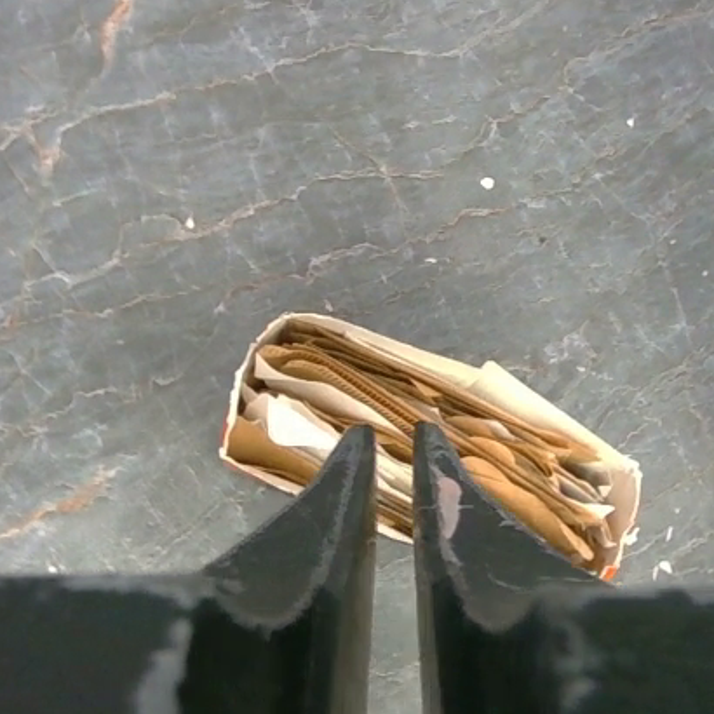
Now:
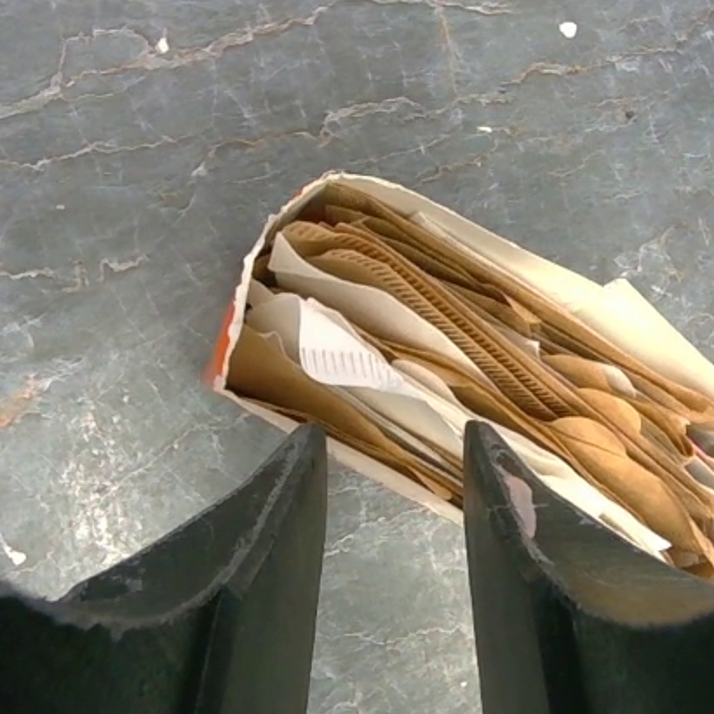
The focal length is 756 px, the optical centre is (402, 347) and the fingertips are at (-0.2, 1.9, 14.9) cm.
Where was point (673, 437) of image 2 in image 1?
[539, 466]
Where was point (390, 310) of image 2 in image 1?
[335, 397]
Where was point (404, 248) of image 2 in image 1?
[341, 355]
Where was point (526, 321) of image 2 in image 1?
[429, 395]
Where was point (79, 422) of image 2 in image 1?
[136, 501]
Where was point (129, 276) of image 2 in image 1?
[171, 388]
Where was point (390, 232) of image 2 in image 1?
[331, 346]
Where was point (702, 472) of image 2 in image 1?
[572, 490]
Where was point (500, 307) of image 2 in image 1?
[410, 388]
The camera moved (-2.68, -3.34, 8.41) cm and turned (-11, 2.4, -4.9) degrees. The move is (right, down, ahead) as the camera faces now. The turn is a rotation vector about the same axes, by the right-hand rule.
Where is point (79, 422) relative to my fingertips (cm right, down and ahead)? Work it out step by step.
Same point in image 1: (136, 501)
Lens distortion: small
Without the rotation = (136, 501) rotated by (11, -2.4, 4.9) degrees = (99, 331)
Parallax in y = 331 - 422 = -91 px
Pixels from centre = 331 - 347 = -16 px
Depth = (focal length * move down - pixels from centre * move ahead) / parallax = (756 * (-3.34) - (-16) * 8.41) / (-91) = (-2525.04 - (-134.56)) / (-91) = -2390.48 / (-91) = 26.3 cm
Right of the camera = (x - centre x) * depth / focal length = (79 - 402) * 26.3 / 756 = -11.2 cm
Down from the camera = (y - centre y) * depth / focal length = (422 - 347) * 26.3 / 756 = 2.6 cm
From the fingertips = (right, down, depth) - fingertips = (-11.2, 2.6, 26.3) - (-0.2, 1.9, 14.9) = (-11.0, 0.7, 11.4) cm
Would closing now pinch that exact spot? no
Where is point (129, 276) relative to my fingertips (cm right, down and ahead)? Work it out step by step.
Same point in image 1: (171, 388)
Lens distortion: small
Without the rotation = (171, 388) rotated by (11, -2.4, 4.9) degrees = (137, 220)
Parallax in y = 220 - 276 = -56 px
Pixels from centre = 220 - 347 = -127 px
Depth = (focal length * move down - pixels from centre * move ahead) / parallax = (756 * (-3.34) - (-127) * 8.41) / (-56) = (-2525.04 - (-1068.07)) / (-56) = -1456.97 / (-56) = 26.0 cm
Right of the camera = (x - centre x) * depth / focal length = (129 - 402) * 26.0 / 756 = -9.4 cm
Down from the camera = (y - centre y) * depth / focal length = (276 - 347) * 26.0 / 756 = -2.4 cm
From the fingertips = (right, down, depth) - fingertips = (-9.4, -2.4, 26.0) - (-0.2, 1.9, 14.9) = (-9.2, -4.3, 11.1) cm
Would closing now pinch that exact spot? no
